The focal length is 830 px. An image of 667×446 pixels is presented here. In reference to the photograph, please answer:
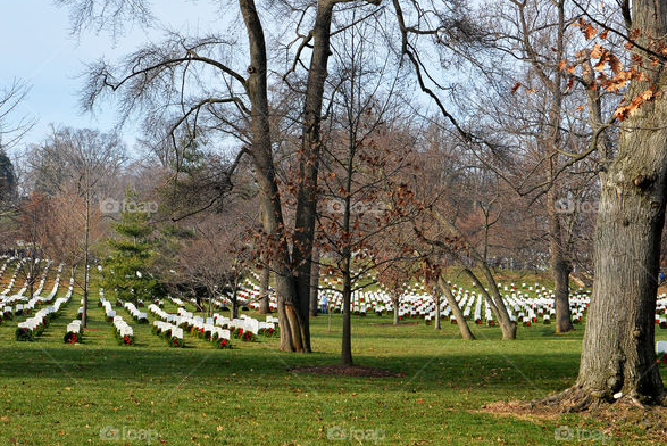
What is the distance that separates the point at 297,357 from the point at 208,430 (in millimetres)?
8284

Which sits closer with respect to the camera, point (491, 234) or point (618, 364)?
point (618, 364)

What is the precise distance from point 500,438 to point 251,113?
38.0 feet

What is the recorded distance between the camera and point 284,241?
1628 cm

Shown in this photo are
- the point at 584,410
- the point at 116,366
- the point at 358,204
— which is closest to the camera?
the point at 584,410

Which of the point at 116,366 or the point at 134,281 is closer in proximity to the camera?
the point at 116,366

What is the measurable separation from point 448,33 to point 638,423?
10861 mm

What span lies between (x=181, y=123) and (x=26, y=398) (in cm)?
1084

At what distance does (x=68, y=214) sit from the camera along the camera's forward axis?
125 feet

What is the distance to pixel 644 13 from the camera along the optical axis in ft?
33.9

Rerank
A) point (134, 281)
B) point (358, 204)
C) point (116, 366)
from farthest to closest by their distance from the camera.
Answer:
point (134, 281) > point (358, 204) > point (116, 366)

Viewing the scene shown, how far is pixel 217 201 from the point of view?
69.7 ft

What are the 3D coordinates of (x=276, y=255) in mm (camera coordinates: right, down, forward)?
(-1111, 633, 16245)

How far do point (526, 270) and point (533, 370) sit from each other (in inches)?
1331

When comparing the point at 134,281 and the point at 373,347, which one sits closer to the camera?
the point at 373,347

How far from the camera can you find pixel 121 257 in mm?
35899

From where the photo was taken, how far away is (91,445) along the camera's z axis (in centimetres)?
775

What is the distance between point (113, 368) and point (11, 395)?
3713mm

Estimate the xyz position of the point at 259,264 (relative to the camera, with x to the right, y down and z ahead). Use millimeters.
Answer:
(-1393, 782, 15673)

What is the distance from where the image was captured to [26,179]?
6862cm

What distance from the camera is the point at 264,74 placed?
1910 cm

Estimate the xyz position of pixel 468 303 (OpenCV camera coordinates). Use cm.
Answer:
(681, 404, 4183)

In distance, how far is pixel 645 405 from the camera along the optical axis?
10.2 metres
